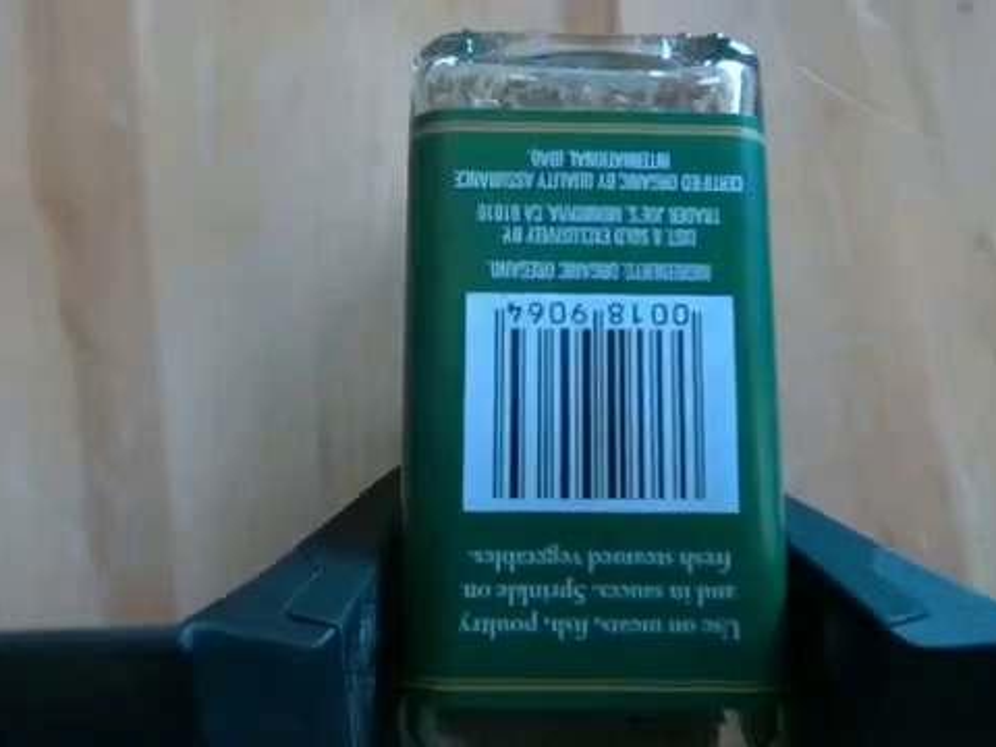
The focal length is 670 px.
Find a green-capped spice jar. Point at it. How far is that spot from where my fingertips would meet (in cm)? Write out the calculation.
Where the fingertips would meet: at (568, 488), depth ≈ 10.9 cm
Green-capped spice jar: at (596, 540), depth ≈ 6.9 cm
Forward = object depth − fingertip depth = 6.9 − 10.9 = -4.0 cm
Right of the fingertips ≈ -0.1 cm
Down from the fingertips ≈ -0.2 cm
Distance = √(forward² + right² + down²) = √((-4.0)² + (-0.1)² + (-0.2)²) = 4.0 cm
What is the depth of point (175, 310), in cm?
11.2
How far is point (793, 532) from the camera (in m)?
0.078
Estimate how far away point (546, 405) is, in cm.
7.0
